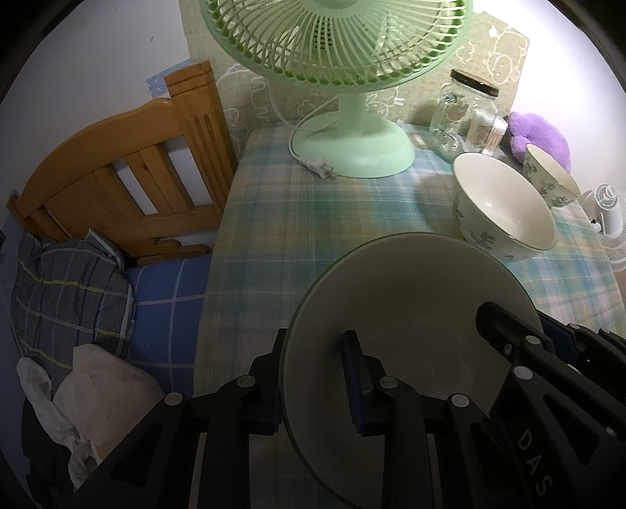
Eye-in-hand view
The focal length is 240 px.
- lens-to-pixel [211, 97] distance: 27.1 cm.
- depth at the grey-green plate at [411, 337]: 12.8 cm.
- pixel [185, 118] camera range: 29.0 cm.
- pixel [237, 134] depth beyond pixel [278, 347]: 27.2 cm.
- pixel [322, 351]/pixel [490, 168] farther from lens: Pixel [490, 168].
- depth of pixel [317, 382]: 9.4 cm.
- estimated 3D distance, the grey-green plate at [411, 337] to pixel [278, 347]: 7.8 cm.
